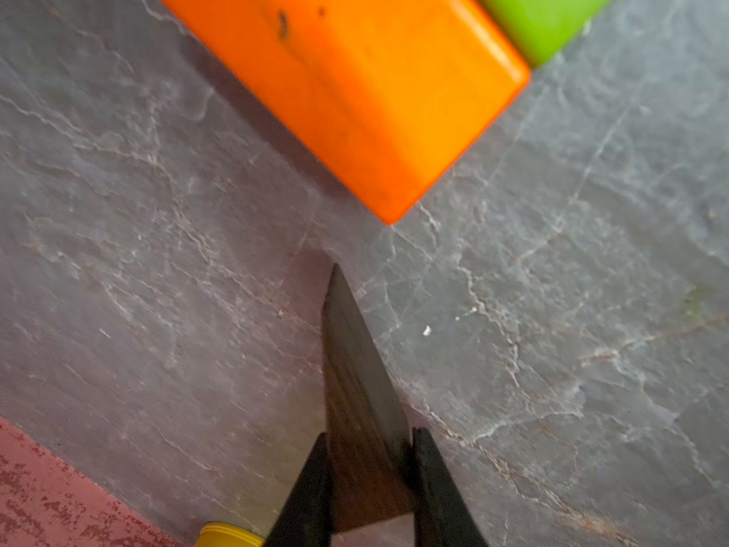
> Depth reading at the spot at (603, 455)?
104 mm.
> Depth reading at the spot at (534, 406)?
103 mm.
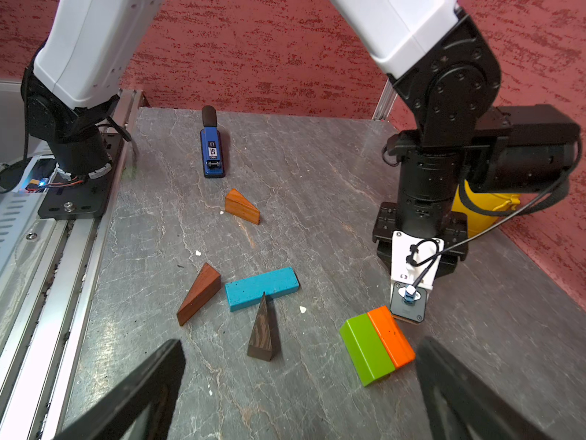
> Depth reading at the spot at (546, 173)?
213 mm.
> Depth reading at the orange-brown wedge seen at (241, 208)?
386 mm.
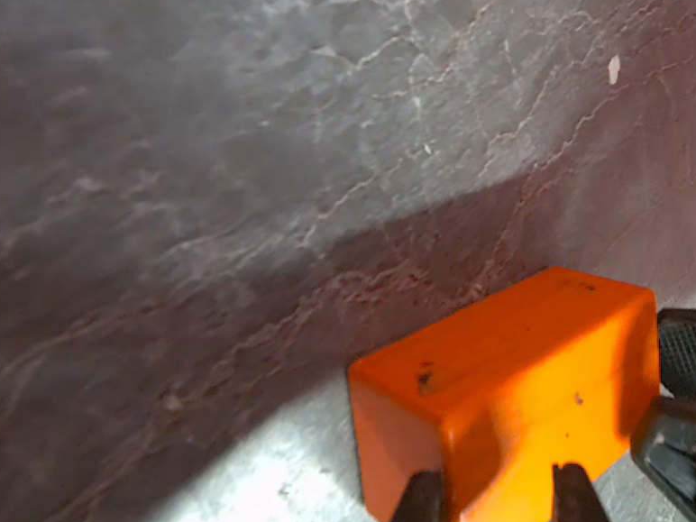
> Depth reading at the spot at (236, 7)?
99 mm.
> Depth reading at the spot at (81, 261)?
97 mm.
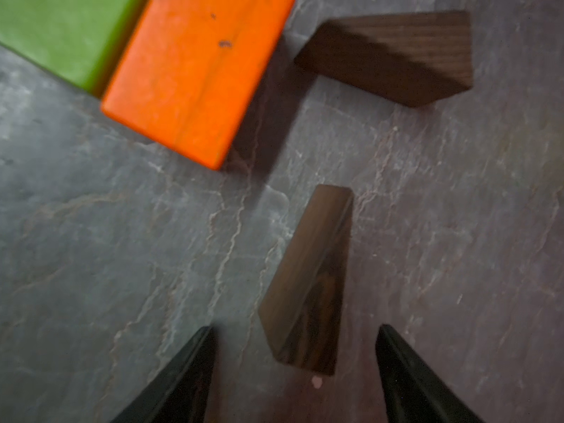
> Depth reading at the spot at (223, 261)?
99 mm.
> Depth reading at the spot at (194, 152)?
63 mm.
